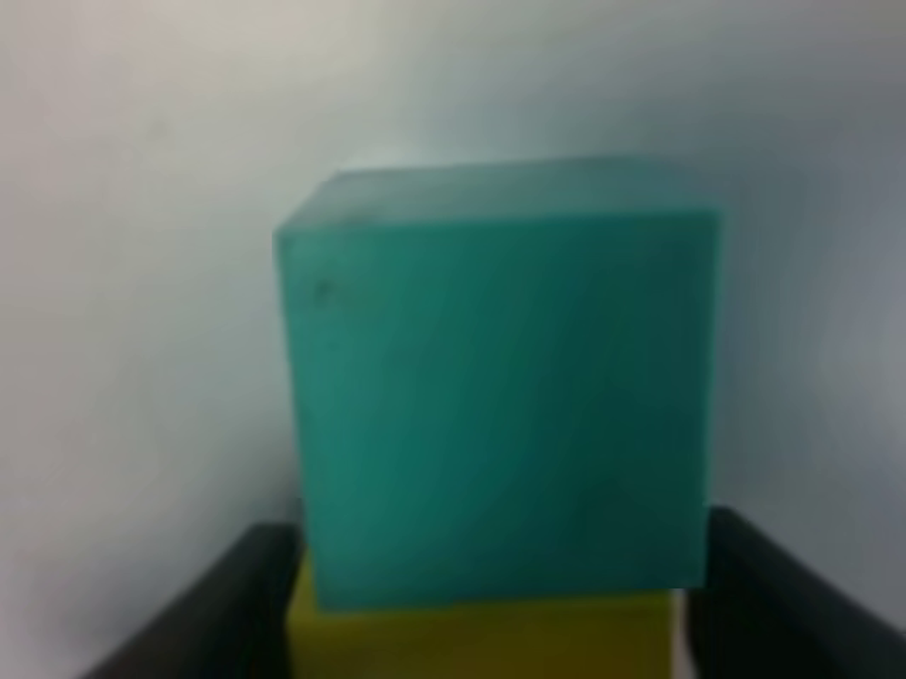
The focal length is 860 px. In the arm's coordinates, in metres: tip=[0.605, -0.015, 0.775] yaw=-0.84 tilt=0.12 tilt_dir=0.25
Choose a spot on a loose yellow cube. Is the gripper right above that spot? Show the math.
Loose yellow cube: pixel (480, 645)
Spot straight below the gripper: (473, 555)
Gap right in the image ≈ -0.001 m
Gap up in the image ≈ 0.001 m
Image right, in the arm's axes = (cos(yaw), sin(yaw)) = (cos(-0.84), sin(-0.84)) = (0.667, -0.745)
Image up, in the arm's axes = (-sin(yaw), cos(yaw)) = (0.745, 0.667)
Move = gap right * image right + gap up * image up = -0.001 * (0.667, -0.745) + 0.001 * (0.745, 0.667) = (0.000, 0.001) m
New position = tip + move = (0.605, -0.015) + (0.000, 0.001) = (0.605, -0.014) m
Length of the move = sqrt(0.000^2 + 0.001^2) = 0.001 m
Lined up (within 0.02 m)? 0.001 < 0.02, so yes
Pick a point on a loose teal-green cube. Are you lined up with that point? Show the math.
Loose teal-green cube: pixel (496, 409)
Spot straight below the gripper: (473, 555)
Gap right in the image ≈ -0.001 m
Gap up in the image ≈ 0.030 m
Image right, in the arm's axes = (cos(yaw), sin(yaw)) = (cos(-0.84), sin(-0.84)) = (0.667, -0.745)
Image up, in the arm's axes = (-sin(yaw), cos(yaw)) = (0.745, 0.667)
Move = gap right * image right + gap up * image up = -0.001 * (0.667, -0.745) + 0.030 * (0.745, 0.667) = (0.022, 0.021) m
New position = tip + move = (0.605, -0.015) + (0.022, 0.021) = (0.627, 0.006) m
Length of the move = sqrt(0.022^2 + 0.021^2) = 0.030 m
Lined up (within 0.02 m)? 0.030 >= 0.02, so no
